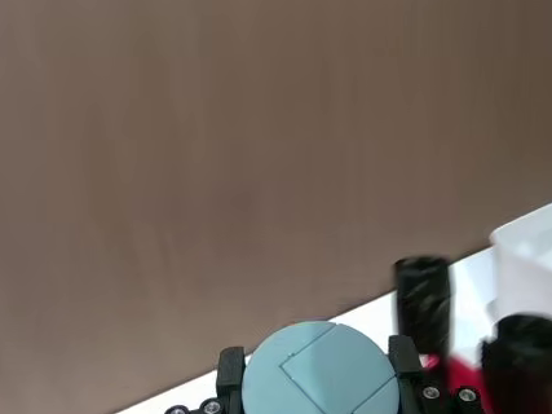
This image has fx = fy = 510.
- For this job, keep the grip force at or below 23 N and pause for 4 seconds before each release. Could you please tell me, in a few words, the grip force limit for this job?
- 23 N at most
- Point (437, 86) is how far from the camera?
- 58.0 centimeters
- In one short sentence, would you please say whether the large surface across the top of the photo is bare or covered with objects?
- The large surface is bare.
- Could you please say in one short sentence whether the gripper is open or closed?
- The gripper is open, with its two black fingers apart.
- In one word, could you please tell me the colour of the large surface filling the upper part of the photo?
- Brown
